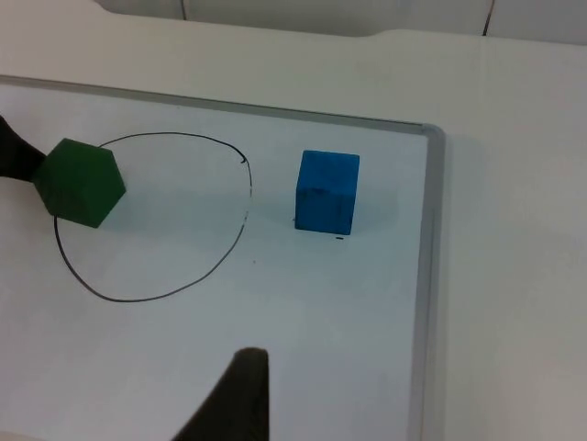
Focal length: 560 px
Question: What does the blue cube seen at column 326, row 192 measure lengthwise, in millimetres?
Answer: 68 mm.

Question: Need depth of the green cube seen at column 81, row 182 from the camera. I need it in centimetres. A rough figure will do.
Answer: 46 cm.

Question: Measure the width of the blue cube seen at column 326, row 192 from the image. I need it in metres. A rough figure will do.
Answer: 0.05 m.

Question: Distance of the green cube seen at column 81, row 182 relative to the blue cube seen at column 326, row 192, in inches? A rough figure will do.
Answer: 8 in.

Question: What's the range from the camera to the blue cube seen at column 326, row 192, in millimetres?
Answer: 447 mm.

